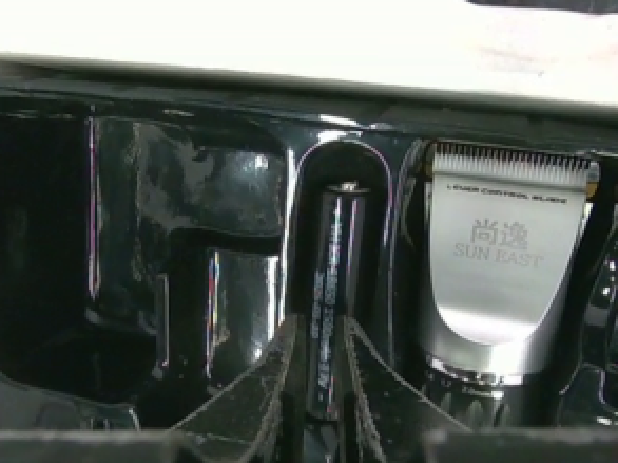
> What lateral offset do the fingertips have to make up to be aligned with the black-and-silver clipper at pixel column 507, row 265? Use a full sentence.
Laterally, the black-and-silver clipper at pixel column 507, row 265 lies away from the gripper tips by 1.9 inches right.
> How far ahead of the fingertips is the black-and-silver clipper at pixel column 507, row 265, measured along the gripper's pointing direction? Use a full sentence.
Along the tool axis, the black-and-silver clipper at pixel column 507, row 265 sits beyond the tool tip by 0.4 inches.
